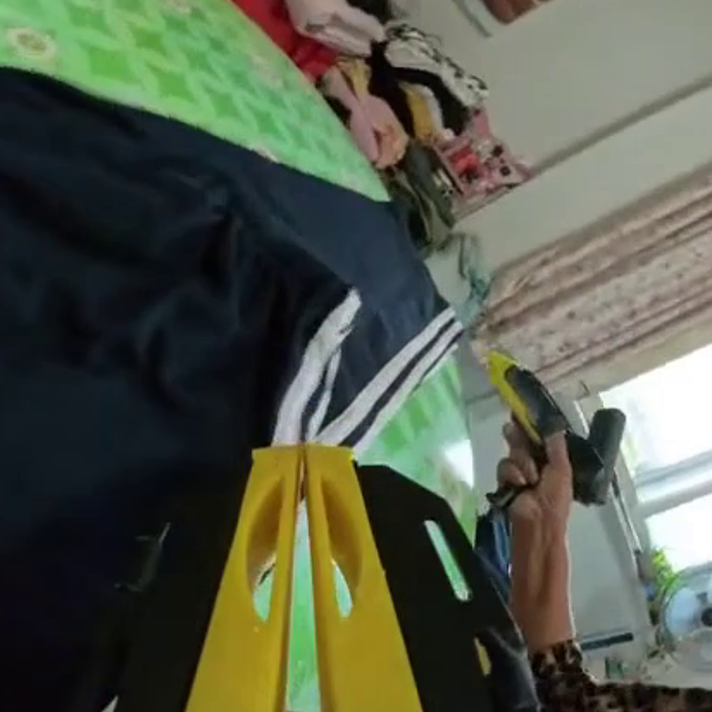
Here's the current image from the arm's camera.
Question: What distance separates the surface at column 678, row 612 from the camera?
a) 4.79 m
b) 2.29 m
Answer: b)

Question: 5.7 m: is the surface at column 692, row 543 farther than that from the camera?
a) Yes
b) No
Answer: b)

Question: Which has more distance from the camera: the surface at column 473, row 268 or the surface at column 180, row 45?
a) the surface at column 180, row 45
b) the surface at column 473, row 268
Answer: b)

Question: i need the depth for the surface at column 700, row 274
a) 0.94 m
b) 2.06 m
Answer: b)

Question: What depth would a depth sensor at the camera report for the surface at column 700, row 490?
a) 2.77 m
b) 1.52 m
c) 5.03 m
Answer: a)

